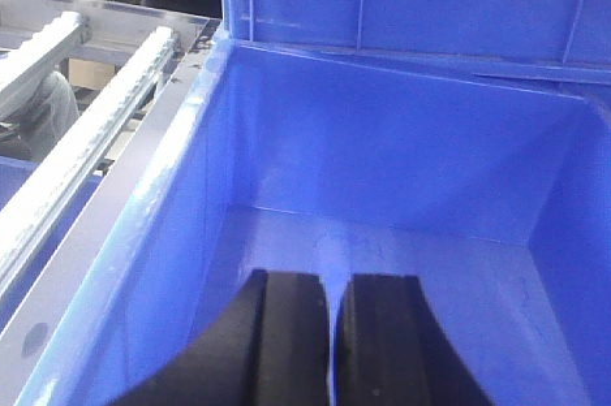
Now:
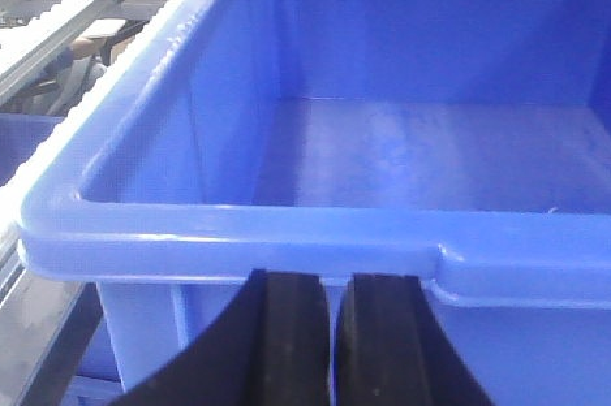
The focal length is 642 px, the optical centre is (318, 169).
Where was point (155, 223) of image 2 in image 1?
out of view
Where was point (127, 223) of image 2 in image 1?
out of view
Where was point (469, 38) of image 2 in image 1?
[422, 174]
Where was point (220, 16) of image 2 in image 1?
[173, 201]
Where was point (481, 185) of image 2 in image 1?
hidden
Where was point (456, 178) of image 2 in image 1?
hidden
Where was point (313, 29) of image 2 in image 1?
[271, 146]
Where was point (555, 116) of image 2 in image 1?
[495, 257]
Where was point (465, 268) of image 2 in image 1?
out of view
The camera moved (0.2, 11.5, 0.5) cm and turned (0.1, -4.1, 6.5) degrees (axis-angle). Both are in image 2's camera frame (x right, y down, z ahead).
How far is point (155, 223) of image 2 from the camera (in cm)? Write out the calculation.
Match in image 1: out of view, so can't triangulate
Estimated depth ≈ 17.2 cm
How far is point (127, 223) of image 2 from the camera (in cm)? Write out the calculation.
Match in image 1: out of view, so can't triangulate
Estimated depth ≈ 17.2 cm
